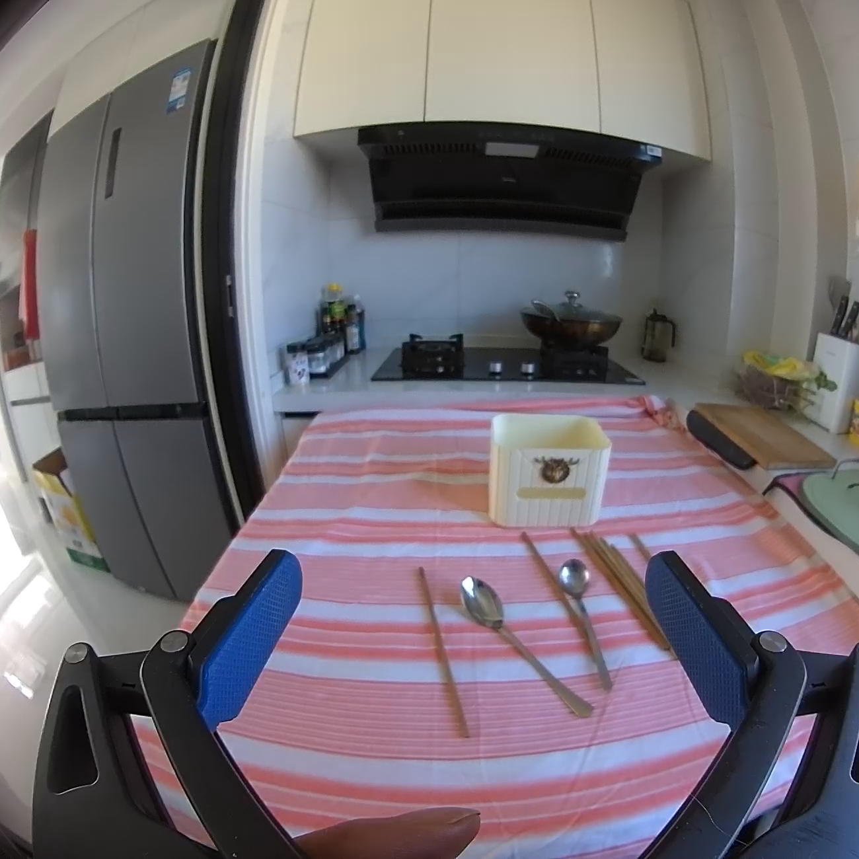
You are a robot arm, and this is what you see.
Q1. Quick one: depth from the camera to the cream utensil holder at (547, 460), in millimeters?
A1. 519 mm

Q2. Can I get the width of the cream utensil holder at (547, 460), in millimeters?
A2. 157 mm

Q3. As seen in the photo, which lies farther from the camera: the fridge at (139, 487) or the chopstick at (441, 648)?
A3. the fridge

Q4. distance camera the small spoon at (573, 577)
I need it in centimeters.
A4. 44.6 cm

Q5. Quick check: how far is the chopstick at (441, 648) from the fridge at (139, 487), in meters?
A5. 1.203 m

